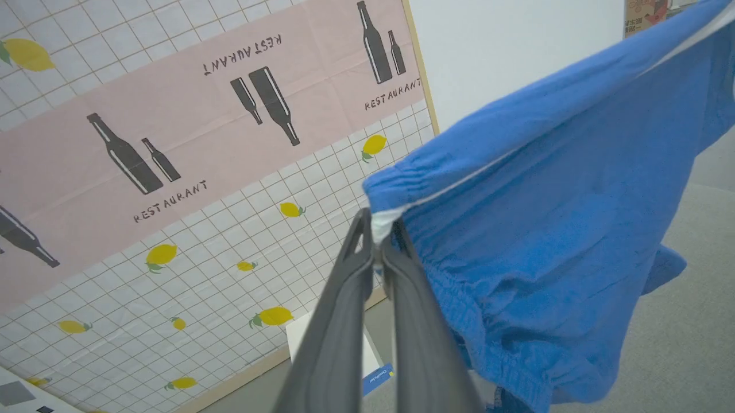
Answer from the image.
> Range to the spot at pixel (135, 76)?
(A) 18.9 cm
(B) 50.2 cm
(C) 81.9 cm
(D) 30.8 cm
B
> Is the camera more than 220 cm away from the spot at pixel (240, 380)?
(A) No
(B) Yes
A
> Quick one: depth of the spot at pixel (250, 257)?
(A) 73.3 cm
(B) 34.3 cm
A
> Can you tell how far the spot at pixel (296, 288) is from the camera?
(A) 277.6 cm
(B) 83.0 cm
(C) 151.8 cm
B
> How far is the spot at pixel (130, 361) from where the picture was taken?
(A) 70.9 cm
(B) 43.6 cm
A
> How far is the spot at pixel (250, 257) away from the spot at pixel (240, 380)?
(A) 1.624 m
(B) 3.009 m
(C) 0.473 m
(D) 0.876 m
C
